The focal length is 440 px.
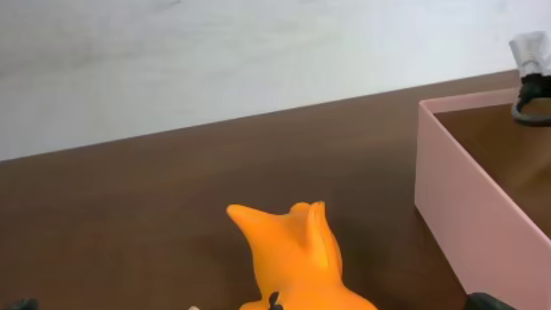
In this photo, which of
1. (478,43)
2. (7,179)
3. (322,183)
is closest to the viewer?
(322,183)

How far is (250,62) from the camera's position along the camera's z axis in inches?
23.57

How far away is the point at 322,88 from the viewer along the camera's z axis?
630mm

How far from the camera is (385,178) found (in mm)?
443

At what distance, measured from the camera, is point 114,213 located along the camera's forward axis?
450mm

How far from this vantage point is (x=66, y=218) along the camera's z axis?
452 mm

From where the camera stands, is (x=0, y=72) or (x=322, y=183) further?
(x=0, y=72)

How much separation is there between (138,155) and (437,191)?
38.3 centimetres

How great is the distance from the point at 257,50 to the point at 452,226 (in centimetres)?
37.5

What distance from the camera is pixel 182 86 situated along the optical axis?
0.60 m

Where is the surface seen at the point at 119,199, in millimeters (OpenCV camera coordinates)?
(-172, 50, 471)

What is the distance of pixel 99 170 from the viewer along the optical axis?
1.768ft

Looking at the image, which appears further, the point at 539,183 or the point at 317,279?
the point at 539,183

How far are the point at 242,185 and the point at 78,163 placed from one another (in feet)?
0.82

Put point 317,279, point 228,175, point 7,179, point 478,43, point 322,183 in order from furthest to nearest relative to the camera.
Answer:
point 478,43 → point 7,179 → point 228,175 → point 322,183 → point 317,279

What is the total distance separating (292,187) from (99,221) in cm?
20.3

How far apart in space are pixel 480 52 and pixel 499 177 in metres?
0.35

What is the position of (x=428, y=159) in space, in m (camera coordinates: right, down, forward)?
(0.118, 0.004, 0.339)

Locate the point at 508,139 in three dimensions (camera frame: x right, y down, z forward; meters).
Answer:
(0.183, -0.012, 0.347)

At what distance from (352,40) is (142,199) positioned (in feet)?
1.16

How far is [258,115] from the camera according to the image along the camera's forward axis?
629mm

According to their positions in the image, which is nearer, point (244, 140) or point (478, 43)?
point (244, 140)

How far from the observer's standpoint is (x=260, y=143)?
0.55 meters
